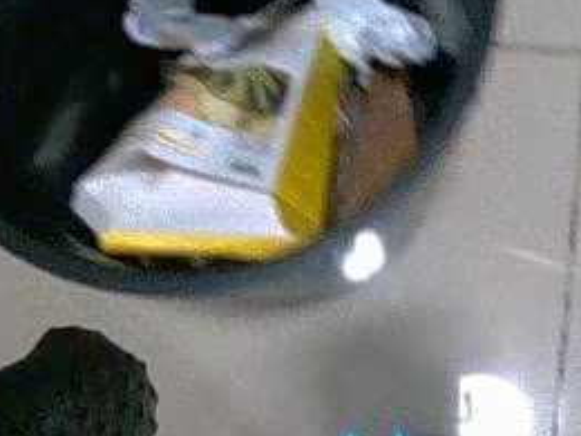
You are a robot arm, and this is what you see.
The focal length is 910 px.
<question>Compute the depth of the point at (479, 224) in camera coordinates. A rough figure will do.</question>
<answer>0.60 metres.</answer>
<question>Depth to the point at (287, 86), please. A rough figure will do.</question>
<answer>0.49 metres.</answer>
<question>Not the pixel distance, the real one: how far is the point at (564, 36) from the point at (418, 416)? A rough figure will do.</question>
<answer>0.28 metres.</answer>
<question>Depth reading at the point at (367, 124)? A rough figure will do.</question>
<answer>0.54 metres.</answer>
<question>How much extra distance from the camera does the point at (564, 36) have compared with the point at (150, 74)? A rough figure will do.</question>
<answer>0.08 metres.</answer>
